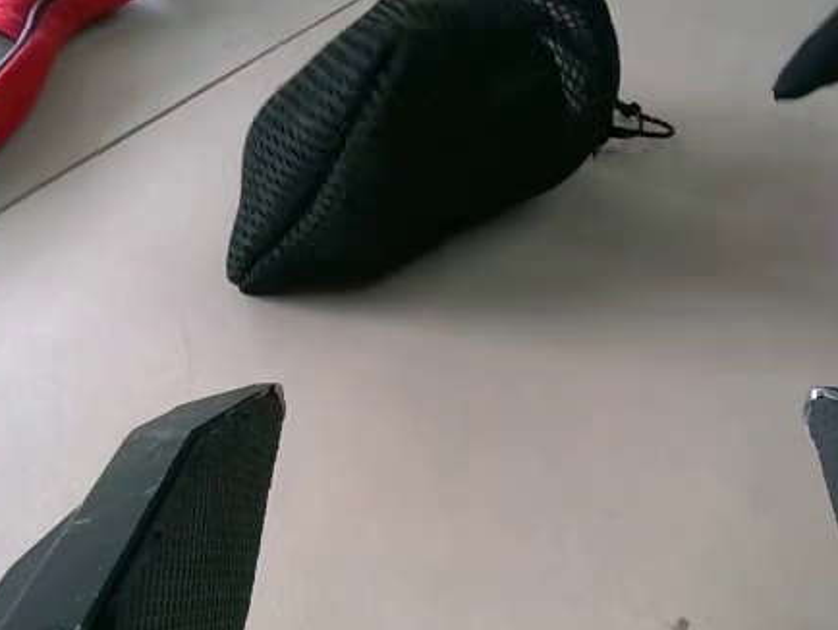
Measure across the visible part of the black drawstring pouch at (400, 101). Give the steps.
True size: about 6.3 cm
Endpoints: (360, 20), (463, 230)
Size in pixels = sqrt((463 - 360)^2 + (230 - 20)^2) = 234 px
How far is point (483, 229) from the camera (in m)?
0.230
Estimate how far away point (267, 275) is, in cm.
19.5
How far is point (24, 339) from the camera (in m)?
0.179
